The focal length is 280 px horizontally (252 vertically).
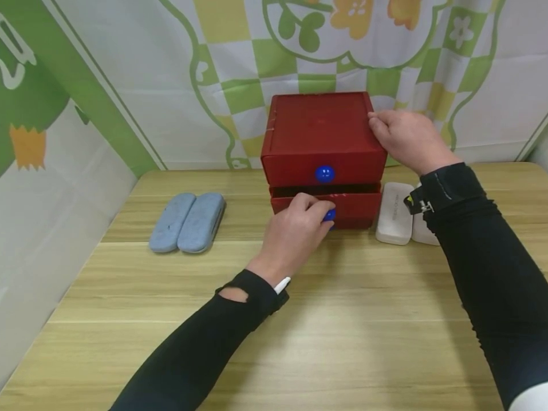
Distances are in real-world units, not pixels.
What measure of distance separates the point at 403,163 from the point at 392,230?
0.192m

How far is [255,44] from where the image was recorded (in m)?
0.484

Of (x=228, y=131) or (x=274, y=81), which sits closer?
(x=274, y=81)

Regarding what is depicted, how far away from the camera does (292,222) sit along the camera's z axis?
38.7 cm

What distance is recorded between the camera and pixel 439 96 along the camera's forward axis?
53.9cm

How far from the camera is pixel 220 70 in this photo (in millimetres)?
518

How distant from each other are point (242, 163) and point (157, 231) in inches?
10.30

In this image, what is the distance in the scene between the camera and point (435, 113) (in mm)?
568

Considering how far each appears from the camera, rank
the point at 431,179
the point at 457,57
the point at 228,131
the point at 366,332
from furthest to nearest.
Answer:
the point at 228,131, the point at 457,57, the point at 366,332, the point at 431,179

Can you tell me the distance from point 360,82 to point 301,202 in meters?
0.337

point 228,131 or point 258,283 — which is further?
point 228,131

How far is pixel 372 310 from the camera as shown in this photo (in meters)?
0.444

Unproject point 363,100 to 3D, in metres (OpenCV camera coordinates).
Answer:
(0.161, -0.211, 0.492)

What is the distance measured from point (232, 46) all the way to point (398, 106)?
331 mm

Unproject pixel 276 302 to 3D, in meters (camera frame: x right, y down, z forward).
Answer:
(0.004, 0.148, 0.392)

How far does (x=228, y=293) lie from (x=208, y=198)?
31.8 centimetres

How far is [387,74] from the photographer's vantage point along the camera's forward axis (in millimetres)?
517

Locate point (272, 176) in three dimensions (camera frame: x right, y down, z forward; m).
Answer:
(-0.001, -0.051, 0.452)

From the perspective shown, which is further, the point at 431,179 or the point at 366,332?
the point at 366,332

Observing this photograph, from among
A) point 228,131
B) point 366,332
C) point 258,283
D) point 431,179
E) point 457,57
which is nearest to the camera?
point 431,179

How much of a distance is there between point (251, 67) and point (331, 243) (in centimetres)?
39.2

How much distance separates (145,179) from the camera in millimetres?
760

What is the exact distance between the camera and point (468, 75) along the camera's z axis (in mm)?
477
